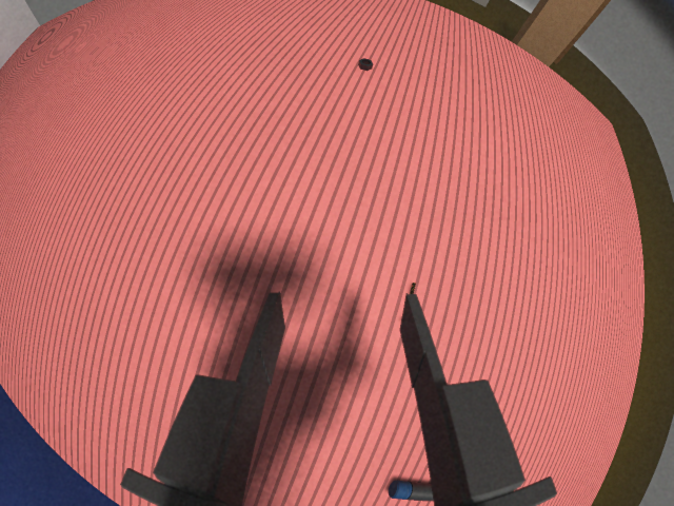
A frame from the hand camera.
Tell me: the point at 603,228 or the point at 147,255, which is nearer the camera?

I'd say the point at 147,255.

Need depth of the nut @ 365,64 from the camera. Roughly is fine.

0.22 meters.

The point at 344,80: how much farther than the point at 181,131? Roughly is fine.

Just about 0.03 meters.

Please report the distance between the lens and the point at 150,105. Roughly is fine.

Roughly 0.19 meters from the viewpoint.

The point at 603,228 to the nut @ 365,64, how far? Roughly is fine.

roughly 0.35 meters

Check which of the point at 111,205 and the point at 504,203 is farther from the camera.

I think the point at 504,203.

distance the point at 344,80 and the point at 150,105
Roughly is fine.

~0.19 meters

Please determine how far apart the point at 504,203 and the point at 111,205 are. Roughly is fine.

It's about 0.34 meters.

